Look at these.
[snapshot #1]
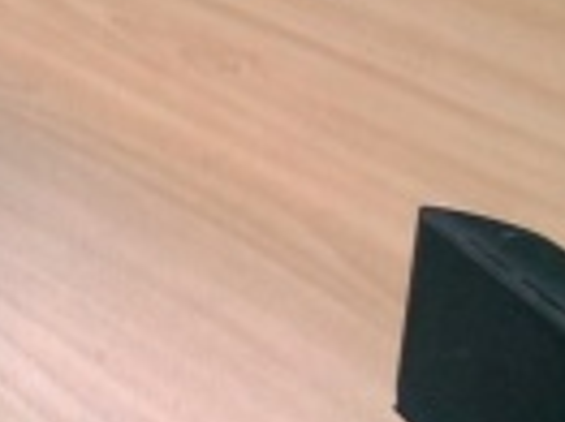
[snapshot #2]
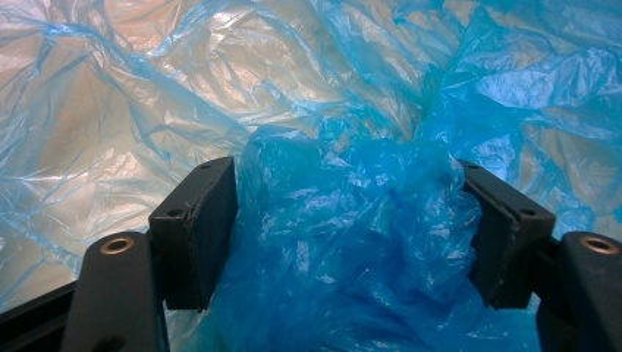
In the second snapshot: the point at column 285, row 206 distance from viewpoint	90 millimetres
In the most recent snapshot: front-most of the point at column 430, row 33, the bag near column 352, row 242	The bag near column 352, row 242
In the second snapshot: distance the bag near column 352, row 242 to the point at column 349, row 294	13 millimetres
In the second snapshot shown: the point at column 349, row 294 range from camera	81 millimetres
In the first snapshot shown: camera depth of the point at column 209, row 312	322 millimetres
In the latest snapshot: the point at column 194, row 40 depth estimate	159 millimetres
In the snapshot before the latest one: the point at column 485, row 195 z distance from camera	384 millimetres
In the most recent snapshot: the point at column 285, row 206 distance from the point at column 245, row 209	15 millimetres
